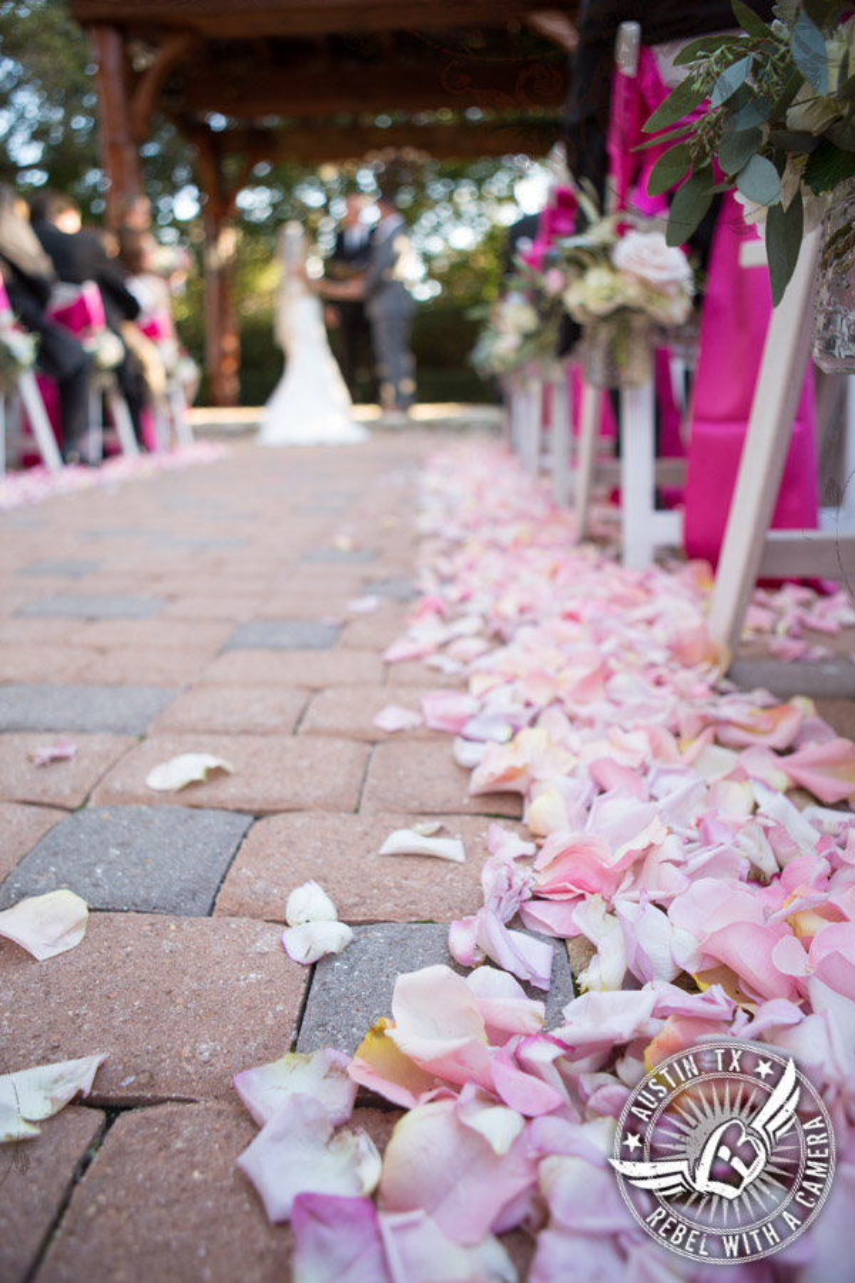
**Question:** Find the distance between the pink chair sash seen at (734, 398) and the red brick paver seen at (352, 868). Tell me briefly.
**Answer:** It comes to 75.6 cm.

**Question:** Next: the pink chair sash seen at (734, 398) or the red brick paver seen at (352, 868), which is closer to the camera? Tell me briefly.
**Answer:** The red brick paver is nearer the lens.

